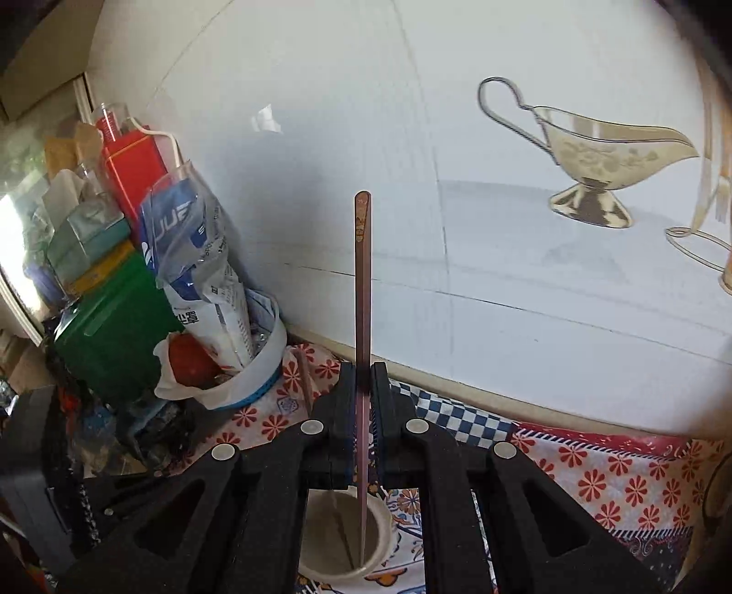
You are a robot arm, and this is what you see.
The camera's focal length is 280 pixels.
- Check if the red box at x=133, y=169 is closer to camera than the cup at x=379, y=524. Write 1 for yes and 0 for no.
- 0
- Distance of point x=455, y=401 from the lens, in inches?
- 10.9 inches.
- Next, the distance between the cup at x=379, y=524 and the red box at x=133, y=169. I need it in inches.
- 21.2 inches.
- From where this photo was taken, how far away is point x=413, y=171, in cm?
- 16.5 centimeters.
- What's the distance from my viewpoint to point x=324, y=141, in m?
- 0.183 meters.
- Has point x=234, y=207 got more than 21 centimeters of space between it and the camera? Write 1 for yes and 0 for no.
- 1
